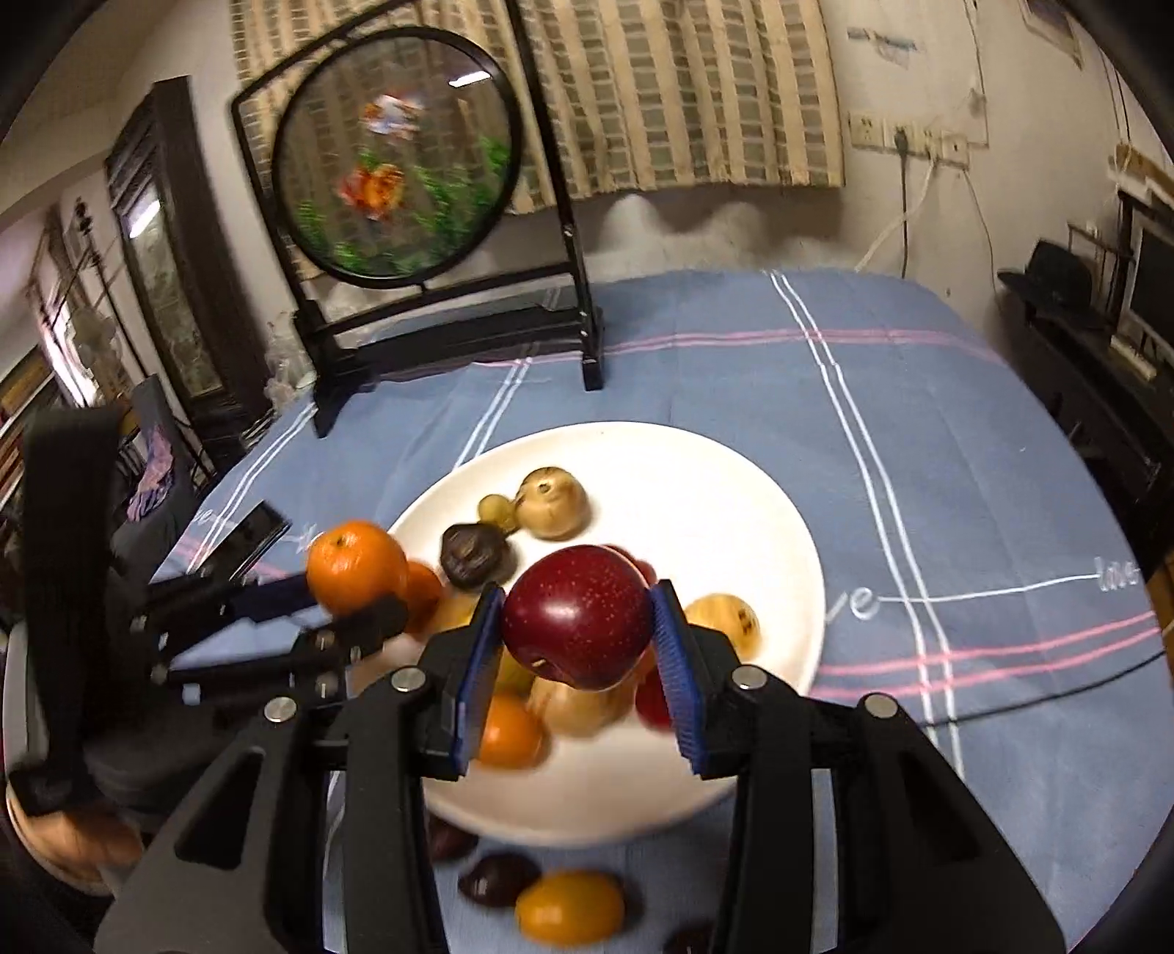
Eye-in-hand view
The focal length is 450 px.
- narrower than 3 in, the red fruit at pixel column 577, row 617? Reply YES or NO.
- YES
- how far between the red fruit at pixel column 577, row 617 and the black stand at pixel column 540, row 329
(Unit: inches) Tell me briefly.
- Roughly 16.1 in in a straight line.
- I'm trying to figure out if the black stand at pixel column 540, row 329 or the red fruit at pixel column 577, row 617 is closer to the camera. Which? Tell me briefly.
- The red fruit, I think.
- Checking: how far is the white plate from my camera right now? (Unit: inches) Tell me briefly.
- Roughly 10.7 in from the viewpoint.
